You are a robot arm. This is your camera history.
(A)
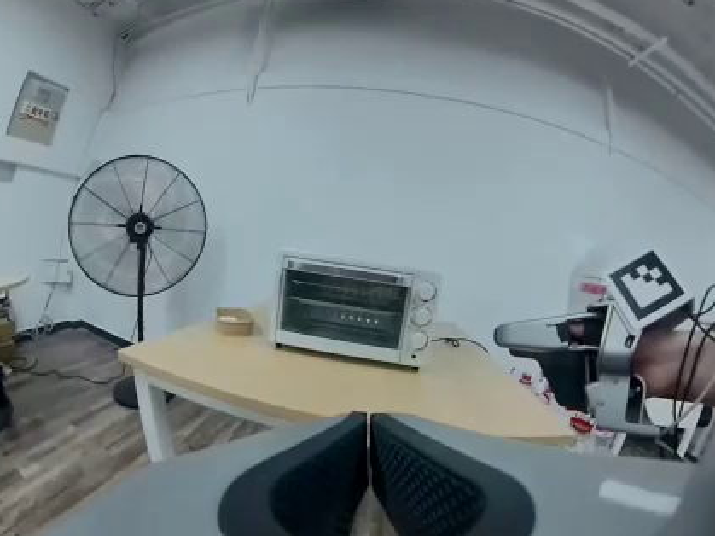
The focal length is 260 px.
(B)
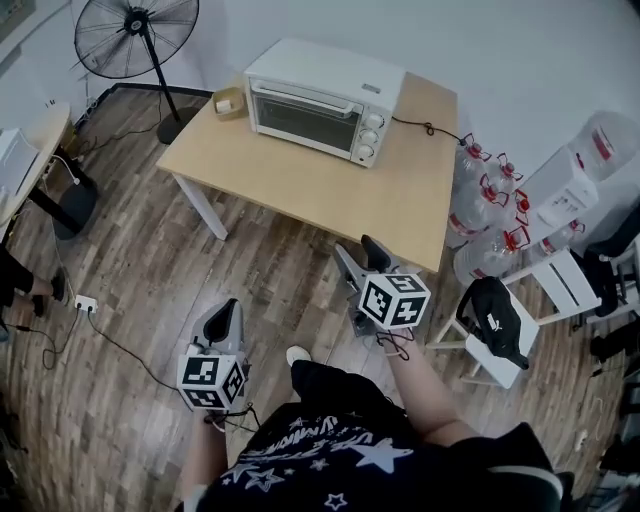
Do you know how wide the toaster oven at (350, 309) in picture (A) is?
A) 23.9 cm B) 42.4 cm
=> A)
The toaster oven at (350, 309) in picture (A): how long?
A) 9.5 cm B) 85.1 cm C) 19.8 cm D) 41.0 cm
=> D)
